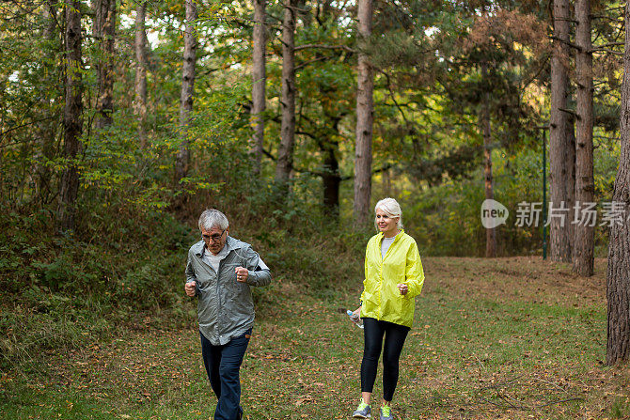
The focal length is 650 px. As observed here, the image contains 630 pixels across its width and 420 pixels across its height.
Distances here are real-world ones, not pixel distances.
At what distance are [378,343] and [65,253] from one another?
5.51 m

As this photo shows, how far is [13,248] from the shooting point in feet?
29.2

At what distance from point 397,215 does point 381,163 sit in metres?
21.0

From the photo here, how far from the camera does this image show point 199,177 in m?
12.5

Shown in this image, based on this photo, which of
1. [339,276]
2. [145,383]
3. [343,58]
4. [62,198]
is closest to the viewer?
[145,383]

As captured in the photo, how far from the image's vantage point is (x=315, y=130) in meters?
22.7

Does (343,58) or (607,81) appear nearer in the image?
(607,81)

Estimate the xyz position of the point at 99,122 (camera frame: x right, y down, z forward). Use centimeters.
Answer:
(-393, -159, 1192)

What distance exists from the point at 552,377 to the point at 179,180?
822 cm

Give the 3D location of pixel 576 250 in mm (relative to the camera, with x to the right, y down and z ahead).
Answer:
(6077, 939, 15200)

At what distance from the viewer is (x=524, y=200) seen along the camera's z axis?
29390mm

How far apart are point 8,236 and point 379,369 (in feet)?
17.6

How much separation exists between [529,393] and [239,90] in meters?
8.39

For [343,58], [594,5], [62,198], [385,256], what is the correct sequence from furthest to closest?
[343,58], [594,5], [62,198], [385,256]

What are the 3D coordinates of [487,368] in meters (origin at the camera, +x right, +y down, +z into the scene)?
(2.02, 1.86, 7.67)

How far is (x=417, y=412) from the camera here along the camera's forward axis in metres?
6.16

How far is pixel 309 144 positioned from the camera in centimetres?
2375

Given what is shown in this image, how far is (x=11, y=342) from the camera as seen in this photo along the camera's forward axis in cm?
695

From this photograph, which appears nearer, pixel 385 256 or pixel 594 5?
pixel 385 256

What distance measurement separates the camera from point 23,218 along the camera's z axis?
932 cm

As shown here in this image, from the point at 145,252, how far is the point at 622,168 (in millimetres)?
7085

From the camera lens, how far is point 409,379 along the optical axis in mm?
7437
